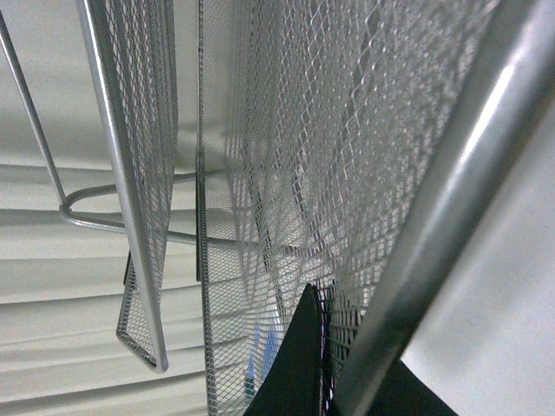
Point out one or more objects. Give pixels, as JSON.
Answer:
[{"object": "rack", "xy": [285, 130]}]

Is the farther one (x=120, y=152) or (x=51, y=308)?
(x=51, y=308)

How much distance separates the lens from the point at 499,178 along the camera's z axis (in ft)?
0.248

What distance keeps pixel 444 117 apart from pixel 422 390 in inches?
3.04

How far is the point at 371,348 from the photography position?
7.0 centimetres

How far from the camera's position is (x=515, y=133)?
0.071m

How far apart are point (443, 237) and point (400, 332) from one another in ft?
0.075

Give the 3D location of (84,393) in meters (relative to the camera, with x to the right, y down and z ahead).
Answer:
(-0.431, 0.403, 0.761)

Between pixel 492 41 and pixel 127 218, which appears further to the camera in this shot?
pixel 127 218

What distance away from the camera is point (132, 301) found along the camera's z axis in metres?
0.250

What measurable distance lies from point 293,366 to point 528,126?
69mm

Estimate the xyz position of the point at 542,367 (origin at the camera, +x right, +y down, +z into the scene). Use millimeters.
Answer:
(116, 68, 151)

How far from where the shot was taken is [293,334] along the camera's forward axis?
75 mm

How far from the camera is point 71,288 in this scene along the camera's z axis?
0.561m

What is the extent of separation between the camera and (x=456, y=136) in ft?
0.249

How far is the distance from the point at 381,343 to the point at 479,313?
137 mm

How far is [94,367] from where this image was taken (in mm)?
716

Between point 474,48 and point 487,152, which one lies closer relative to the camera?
point 487,152
